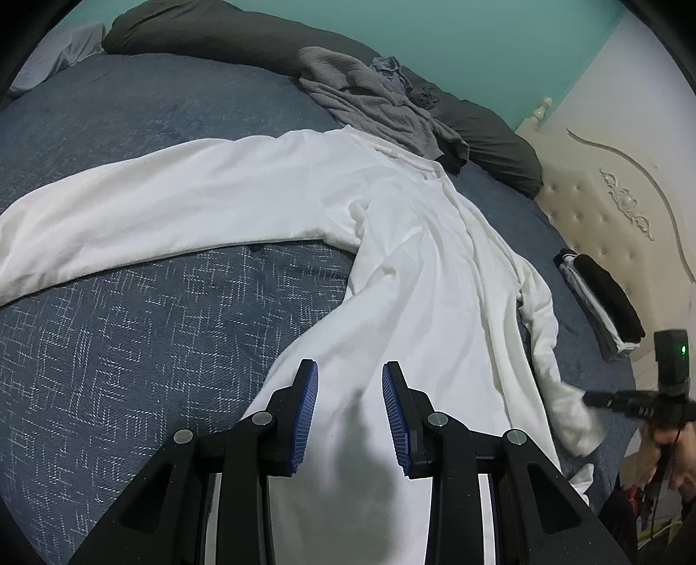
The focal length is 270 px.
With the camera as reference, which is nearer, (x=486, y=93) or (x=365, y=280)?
(x=365, y=280)

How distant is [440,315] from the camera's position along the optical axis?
23.8 cm

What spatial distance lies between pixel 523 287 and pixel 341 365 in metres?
0.323

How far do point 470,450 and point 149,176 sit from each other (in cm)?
25.0

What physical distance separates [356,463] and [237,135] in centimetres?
34.7

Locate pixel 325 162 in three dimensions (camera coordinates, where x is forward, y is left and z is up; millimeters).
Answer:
(279, 28, 154)

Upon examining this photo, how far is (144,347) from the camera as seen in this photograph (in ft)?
0.368

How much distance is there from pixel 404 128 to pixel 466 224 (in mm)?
327

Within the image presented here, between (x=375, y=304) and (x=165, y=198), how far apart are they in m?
0.171

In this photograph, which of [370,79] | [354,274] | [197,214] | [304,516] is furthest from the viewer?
[370,79]

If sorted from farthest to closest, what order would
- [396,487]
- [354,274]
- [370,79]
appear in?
[370,79], [354,274], [396,487]

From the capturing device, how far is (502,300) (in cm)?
30.5

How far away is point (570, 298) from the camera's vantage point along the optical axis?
0.562 metres

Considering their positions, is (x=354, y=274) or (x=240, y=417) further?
(x=354, y=274)

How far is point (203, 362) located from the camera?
12.8 centimetres

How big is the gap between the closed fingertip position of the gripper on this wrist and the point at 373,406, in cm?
4.8

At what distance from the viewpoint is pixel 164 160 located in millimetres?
158

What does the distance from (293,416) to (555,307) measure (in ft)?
2.022

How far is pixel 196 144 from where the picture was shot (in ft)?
0.602

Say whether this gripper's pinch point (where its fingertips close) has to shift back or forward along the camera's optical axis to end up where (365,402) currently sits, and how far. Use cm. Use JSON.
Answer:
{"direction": "forward", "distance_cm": 2.8}

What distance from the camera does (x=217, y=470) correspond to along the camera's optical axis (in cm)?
6.3

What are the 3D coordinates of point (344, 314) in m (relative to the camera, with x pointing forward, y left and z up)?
(0.164, 0.003, -0.010)

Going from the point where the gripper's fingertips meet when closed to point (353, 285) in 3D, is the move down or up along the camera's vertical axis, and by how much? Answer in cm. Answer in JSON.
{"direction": "up", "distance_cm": 4.4}

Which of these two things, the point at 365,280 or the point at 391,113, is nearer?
the point at 365,280

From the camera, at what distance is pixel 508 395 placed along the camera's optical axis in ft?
0.728

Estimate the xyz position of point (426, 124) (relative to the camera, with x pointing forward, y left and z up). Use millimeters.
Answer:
(575, -202, 453)

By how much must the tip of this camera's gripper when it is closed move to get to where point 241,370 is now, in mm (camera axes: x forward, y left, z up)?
(8, 61, -7)
